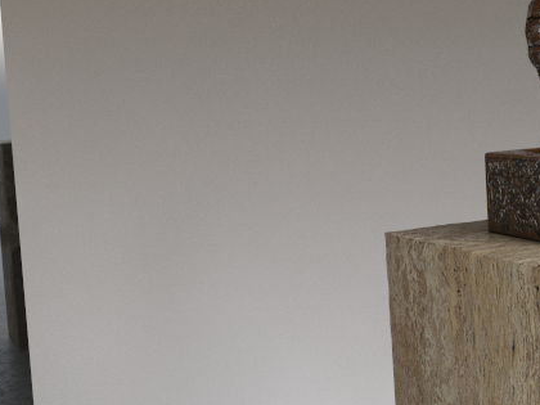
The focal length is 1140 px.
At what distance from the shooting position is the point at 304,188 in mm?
2640

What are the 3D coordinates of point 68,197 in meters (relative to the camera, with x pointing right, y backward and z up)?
(-0.42, -2.47, 0.01)

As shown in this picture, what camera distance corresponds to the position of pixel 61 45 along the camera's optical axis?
2437 mm

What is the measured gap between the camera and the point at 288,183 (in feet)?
8.62

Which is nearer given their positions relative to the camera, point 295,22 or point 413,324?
point 413,324

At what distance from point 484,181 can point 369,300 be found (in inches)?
16.4

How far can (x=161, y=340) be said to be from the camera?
256 cm

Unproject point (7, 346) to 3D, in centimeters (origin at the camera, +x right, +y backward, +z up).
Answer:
(-54, -245, -30)

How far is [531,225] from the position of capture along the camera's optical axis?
37.2 inches

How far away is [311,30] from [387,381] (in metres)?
0.86

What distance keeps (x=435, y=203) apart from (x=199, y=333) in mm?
647

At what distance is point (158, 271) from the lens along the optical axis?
2.54 m

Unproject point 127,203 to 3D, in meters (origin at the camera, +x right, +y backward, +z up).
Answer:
(-0.30, -2.51, 0.00)

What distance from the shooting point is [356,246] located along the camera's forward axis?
8.84 ft

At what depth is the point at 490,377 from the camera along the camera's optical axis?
0.90 metres

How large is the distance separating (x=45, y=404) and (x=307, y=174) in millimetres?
754

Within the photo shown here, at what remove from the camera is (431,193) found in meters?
2.75

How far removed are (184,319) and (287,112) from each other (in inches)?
20.3

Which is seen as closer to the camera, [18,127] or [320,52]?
[18,127]

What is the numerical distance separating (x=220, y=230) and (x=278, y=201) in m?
0.15

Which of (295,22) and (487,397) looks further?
(295,22)

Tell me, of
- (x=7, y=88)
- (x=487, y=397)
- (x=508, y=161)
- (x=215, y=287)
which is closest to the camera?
(x=487, y=397)

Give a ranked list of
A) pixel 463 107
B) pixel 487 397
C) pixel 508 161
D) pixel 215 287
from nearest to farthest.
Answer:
pixel 487 397 → pixel 508 161 → pixel 215 287 → pixel 463 107
